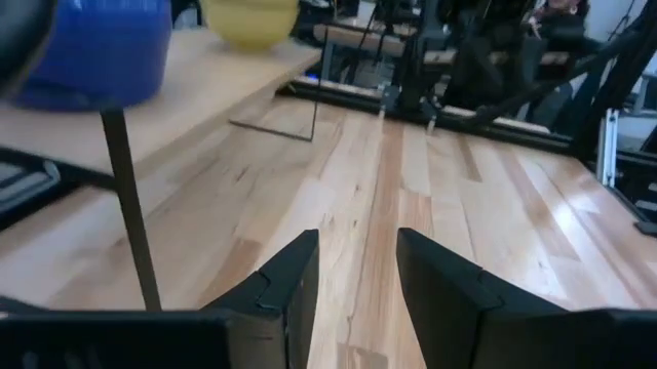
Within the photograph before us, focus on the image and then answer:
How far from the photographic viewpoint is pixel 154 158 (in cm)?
18.0

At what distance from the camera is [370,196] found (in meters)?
0.46

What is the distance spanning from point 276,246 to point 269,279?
0.28m

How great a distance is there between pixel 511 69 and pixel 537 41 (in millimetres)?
39

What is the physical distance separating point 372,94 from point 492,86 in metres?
0.46

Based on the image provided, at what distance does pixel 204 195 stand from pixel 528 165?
1.916 ft

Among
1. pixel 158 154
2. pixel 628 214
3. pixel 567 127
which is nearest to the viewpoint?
pixel 158 154

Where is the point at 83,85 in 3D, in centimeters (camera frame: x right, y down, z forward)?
(-14.5, -6.0, 19.3)

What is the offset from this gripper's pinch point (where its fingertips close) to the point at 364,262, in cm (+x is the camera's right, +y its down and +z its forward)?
(2.5, 5.9, 23.5)

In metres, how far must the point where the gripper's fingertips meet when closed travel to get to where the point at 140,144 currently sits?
0.14

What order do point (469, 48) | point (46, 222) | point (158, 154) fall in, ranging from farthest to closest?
1. point (469, 48)
2. point (46, 222)
3. point (158, 154)

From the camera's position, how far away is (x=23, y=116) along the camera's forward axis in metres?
0.19

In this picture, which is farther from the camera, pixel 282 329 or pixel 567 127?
pixel 567 127

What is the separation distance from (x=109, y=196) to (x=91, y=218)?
1.66 inches

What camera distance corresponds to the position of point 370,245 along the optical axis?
1.208 ft

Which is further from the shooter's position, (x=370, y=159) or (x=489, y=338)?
(x=370, y=159)

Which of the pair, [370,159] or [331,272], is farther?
[370,159]

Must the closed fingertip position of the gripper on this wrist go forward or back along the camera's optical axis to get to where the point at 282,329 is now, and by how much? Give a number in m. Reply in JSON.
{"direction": "back", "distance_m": 0.052}

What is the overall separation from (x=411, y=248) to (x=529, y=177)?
59.4cm

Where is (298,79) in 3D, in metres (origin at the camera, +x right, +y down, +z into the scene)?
(-0.084, -0.278, 0.848)

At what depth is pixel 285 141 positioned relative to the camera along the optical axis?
1.842 feet

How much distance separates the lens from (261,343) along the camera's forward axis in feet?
0.15

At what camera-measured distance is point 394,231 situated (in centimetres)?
39.7

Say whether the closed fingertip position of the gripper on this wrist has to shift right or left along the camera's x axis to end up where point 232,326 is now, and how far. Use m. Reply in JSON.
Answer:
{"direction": "left", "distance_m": 0.021}

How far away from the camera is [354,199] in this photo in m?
0.44

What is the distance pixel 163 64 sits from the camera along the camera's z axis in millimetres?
232

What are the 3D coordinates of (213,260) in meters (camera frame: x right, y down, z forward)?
(-0.112, 0.069, 0.315)
